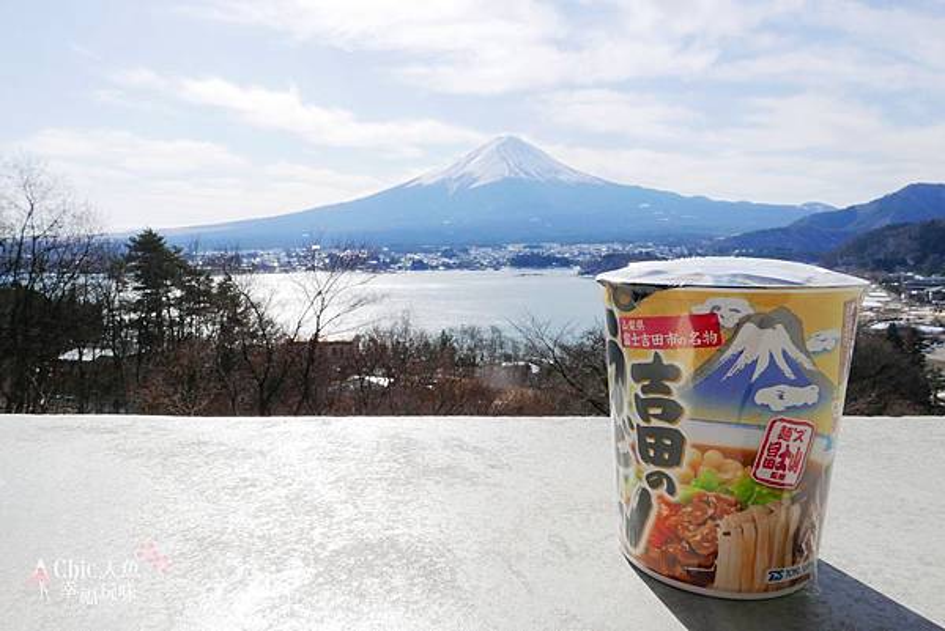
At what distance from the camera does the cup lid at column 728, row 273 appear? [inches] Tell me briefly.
I'd say 10.9 inches.
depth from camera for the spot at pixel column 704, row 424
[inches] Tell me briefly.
Close to 10.9 inches.
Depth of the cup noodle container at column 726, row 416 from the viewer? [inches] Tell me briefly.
That's 10.9 inches.
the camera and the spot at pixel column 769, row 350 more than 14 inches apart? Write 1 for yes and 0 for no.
0
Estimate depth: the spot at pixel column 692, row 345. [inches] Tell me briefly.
It's roughly 10.9 inches from the lens.
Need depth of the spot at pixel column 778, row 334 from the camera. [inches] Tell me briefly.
It's roughly 10.9 inches from the lens.
